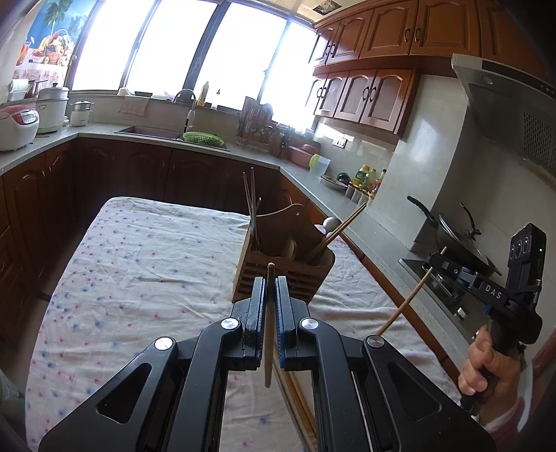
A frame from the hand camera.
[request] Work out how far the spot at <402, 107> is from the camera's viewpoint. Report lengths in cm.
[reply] It's roughly 79.9 cm from the lens.
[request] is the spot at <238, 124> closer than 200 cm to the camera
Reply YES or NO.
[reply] YES
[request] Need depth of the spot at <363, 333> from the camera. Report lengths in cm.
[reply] 38.1 cm or so.
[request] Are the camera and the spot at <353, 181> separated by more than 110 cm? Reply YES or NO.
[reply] YES
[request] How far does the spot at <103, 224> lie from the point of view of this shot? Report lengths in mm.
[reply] About 399 mm from the camera.
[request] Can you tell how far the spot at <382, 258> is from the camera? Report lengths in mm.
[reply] It's 613 mm away.
